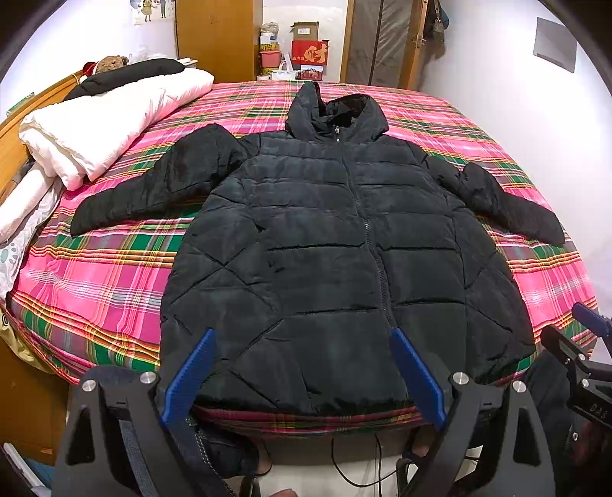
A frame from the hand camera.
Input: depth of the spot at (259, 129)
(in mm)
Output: 563
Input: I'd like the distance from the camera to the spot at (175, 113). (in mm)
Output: 729
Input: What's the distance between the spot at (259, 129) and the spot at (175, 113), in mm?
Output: 514
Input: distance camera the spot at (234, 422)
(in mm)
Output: 211
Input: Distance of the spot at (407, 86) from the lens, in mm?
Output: 1666
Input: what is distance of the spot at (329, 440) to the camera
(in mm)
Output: 463
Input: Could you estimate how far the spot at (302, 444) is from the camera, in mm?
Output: 454
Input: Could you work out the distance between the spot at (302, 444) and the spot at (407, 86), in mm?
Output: 2723
